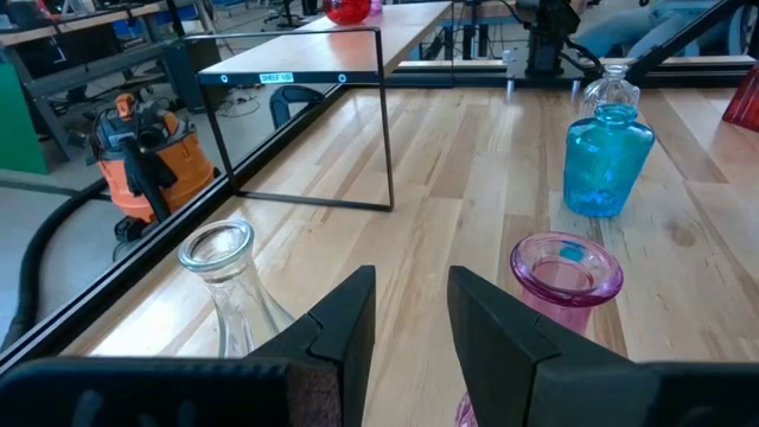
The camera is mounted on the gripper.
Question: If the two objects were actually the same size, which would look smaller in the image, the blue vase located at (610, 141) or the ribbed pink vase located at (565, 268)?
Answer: the blue vase

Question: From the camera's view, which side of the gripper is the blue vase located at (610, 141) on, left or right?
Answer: right

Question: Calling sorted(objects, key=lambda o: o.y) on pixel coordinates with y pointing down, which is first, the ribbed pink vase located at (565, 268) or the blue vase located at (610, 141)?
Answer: the blue vase

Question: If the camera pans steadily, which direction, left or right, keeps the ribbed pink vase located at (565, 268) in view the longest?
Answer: right

